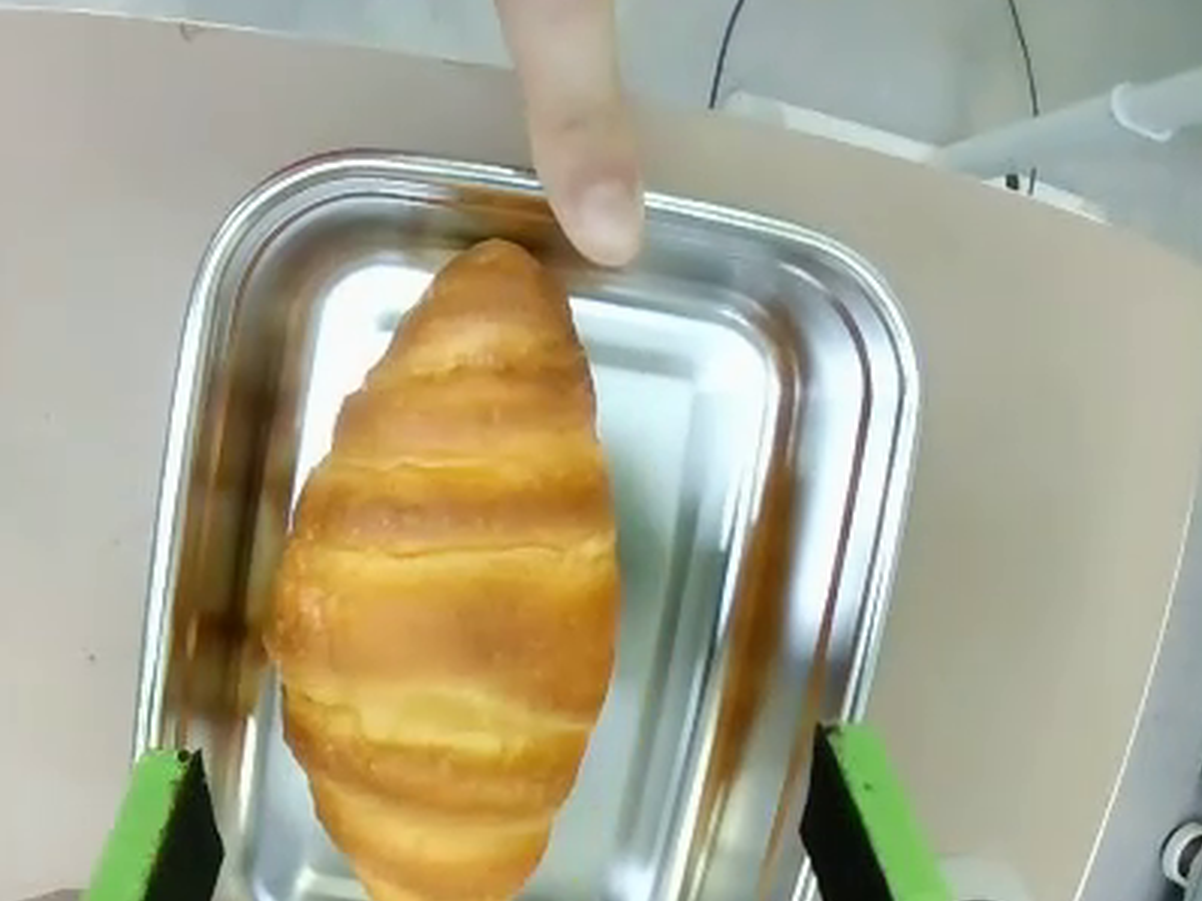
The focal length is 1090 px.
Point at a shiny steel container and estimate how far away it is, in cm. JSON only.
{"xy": [748, 354], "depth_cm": 22.7}
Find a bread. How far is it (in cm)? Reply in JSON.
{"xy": [441, 631], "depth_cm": 18.7}
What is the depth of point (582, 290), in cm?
22.6
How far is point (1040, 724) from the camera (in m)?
0.242
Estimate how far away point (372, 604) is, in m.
0.189
